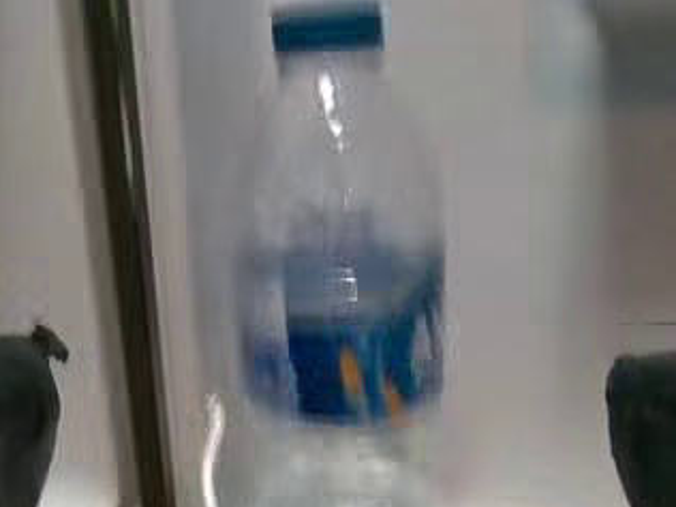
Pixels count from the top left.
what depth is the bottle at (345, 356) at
I'd say 24.3 cm.
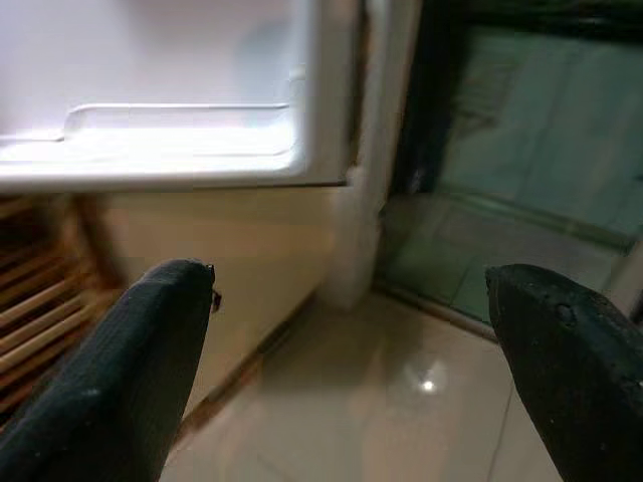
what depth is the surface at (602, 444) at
I'd say 6.4 cm.
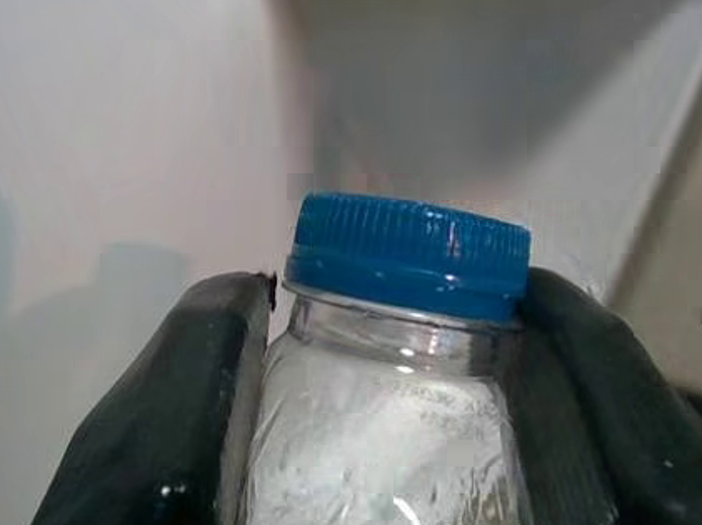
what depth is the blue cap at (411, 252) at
I'd say 8.2 cm.
